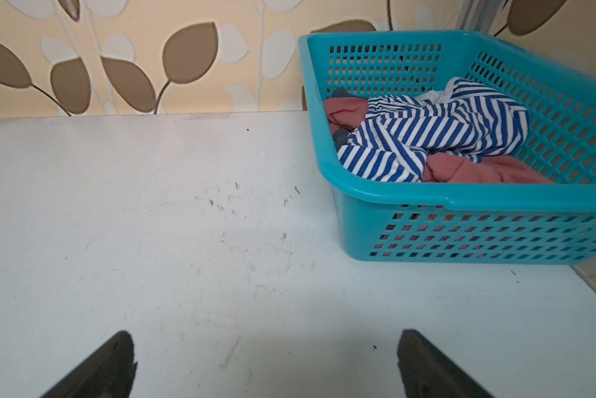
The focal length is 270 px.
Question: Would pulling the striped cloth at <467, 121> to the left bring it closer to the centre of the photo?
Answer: yes

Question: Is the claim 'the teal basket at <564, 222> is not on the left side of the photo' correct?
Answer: yes

